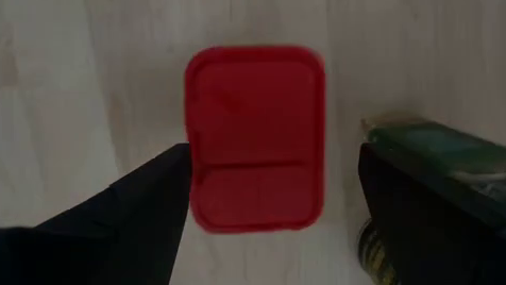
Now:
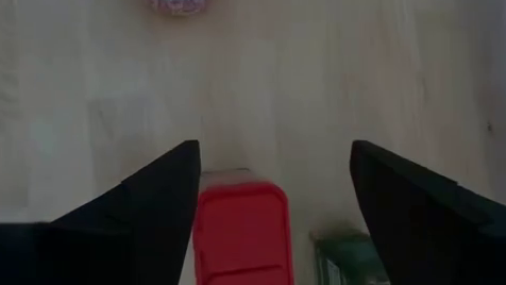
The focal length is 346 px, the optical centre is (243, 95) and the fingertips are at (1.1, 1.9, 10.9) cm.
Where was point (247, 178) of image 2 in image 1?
[268, 45]
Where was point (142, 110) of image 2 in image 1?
out of view
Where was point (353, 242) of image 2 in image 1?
[423, 131]
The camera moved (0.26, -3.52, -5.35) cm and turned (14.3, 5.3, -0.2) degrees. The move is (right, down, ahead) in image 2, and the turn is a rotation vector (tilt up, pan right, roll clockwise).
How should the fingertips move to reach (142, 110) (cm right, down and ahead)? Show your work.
In image 1: out of view, so can't triangulate
Depth by eye ≈ 24.1 cm
Right of the camera = (x − centre x) × depth ÷ focal length = (142 − 243) × 24.1 ÷ 346 = -7.0 cm
Down from the camera = (y − centre y) × depth ÷ focal length = (110 − 95) × 24.1 ÷ 346 = 1.0 cm
Offset = (right, down, depth) − fingertips = (-7.0, 1.0, 24.1) − (1.1, 1.9, 10.9) = (-8.1, -0.9, 13.2) cm
Is that point where the fingertips would close? no
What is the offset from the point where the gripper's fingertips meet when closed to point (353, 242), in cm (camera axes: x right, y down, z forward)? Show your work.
In image 1: (423, 131)
Lens distortion: small
Without the rotation = (423, 131) rotated by (-14.3, -5.3, 0.2) degrees = (393, 220)
Shift in x = 393 − 353 = 40 px
Pixels from centre = 393 − 243 = 150 px
Depth = (focal length × move right − pixels from centre × move ahead) ÷ shift = (346 × 0.26 − 150 × (-5.35)) ÷ 40 = (89.96 − (-802.5)) ÷ 40 = 892.46 ÷ 40 = 22.3 cm
Right of the camera = (x − centre x) × depth ÷ focal length = (353 − 243) × 22.3 ÷ 346 = 7.1 cm
Down from the camera = (y − centre y) × depth ÷ focal length = (242 − 95) × 22.3 ÷ 346 = 9.5 cm
Offset = (right, down, depth) − fingertips = (7.1, 9.5, 22.3) − (1.1, 1.9, 10.9) = (6.0, 7.6, 11.4) cm
Is that point where the fingertips would close? no
